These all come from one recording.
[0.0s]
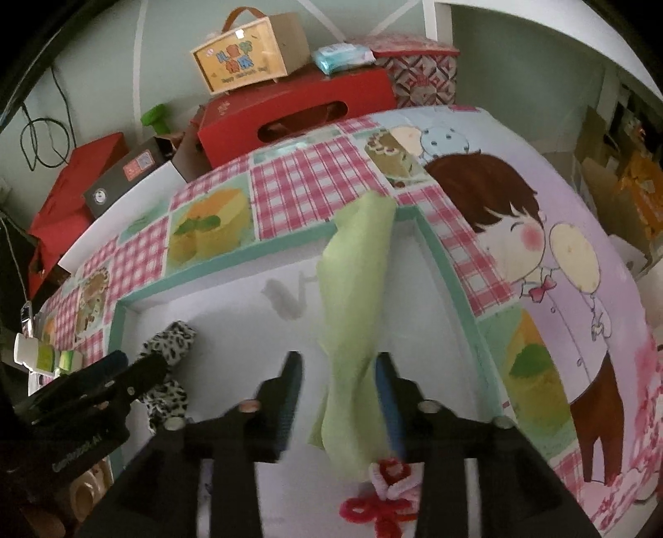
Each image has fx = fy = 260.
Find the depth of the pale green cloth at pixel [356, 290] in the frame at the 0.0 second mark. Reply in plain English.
Close to 5.7 inches.

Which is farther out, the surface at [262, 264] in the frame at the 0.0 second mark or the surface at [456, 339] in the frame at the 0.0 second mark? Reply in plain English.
Looks like the surface at [262, 264] in the frame at the 0.0 second mark.

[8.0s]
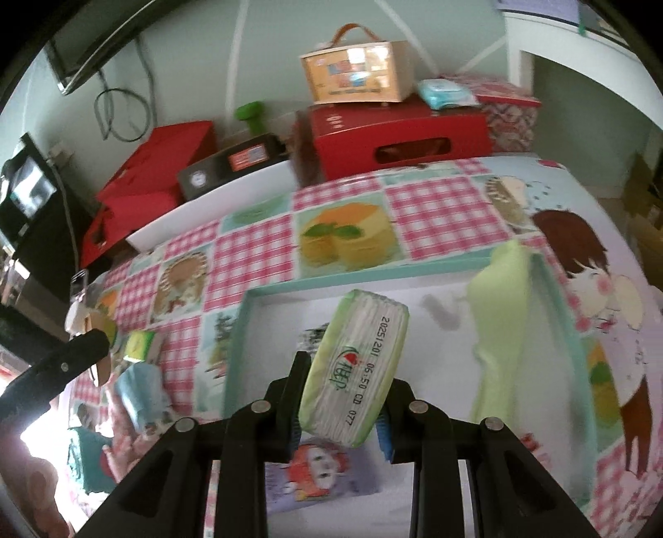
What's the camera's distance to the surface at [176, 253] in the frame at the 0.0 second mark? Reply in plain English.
Maybe 9.4 inches.

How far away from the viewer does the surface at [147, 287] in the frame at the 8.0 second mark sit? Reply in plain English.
Estimated at 13.5 inches.

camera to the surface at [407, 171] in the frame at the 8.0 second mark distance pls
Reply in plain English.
I'd estimate 12.8 inches.

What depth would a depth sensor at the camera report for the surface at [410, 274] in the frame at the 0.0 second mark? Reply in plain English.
The depth is 6.9 inches.

